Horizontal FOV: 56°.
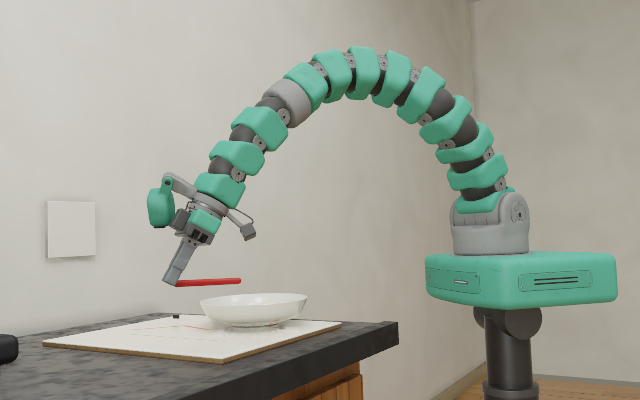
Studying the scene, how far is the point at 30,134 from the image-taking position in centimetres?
157.0

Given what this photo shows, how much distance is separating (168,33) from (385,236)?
1773 mm

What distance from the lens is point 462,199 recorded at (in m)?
1.358

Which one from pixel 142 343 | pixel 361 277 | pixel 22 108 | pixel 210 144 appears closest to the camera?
pixel 142 343

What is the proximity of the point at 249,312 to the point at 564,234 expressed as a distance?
149.99 inches

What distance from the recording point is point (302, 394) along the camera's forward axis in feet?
4.156

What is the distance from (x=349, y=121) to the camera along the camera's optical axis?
10.125 feet

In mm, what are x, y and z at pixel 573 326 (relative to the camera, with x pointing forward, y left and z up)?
(4535, -1897, -946)

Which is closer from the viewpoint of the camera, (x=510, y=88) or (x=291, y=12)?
(x=291, y=12)

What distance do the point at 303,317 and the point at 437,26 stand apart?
8.559ft

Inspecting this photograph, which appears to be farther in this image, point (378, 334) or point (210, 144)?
point (210, 144)

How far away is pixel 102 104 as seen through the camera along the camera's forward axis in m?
1.771

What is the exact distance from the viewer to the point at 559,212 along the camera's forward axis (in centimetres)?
460.9

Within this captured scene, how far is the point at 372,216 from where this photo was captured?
3244 mm

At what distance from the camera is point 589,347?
14.678 ft

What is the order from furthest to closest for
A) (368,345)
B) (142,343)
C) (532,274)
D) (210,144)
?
(210,144) > (368,345) > (142,343) > (532,274)

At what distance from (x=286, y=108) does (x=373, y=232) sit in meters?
2.155

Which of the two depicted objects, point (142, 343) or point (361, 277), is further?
point (361, 277)

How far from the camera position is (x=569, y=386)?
426.3 cm

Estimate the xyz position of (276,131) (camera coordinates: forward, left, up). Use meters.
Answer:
(1.126, 0.081, 0.127)

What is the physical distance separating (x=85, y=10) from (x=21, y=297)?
82.2 cm

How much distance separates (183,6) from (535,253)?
1.445m

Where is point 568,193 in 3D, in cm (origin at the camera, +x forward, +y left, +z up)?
(458.0, -187.8, 4.9)
